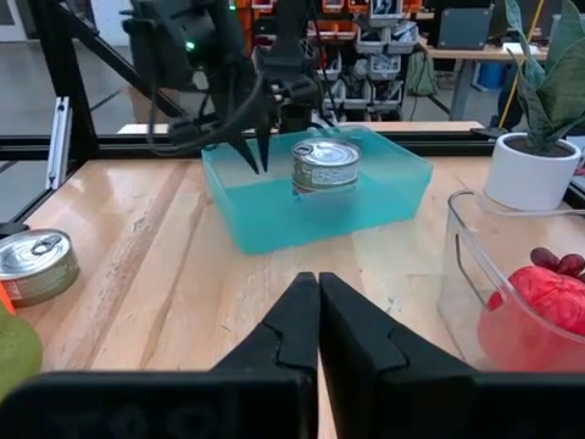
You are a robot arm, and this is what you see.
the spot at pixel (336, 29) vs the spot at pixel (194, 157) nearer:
the spot at pixel (194, 157)
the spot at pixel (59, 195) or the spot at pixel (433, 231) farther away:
the spot at pixel (59, 195)
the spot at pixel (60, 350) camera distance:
32.3 centimeters
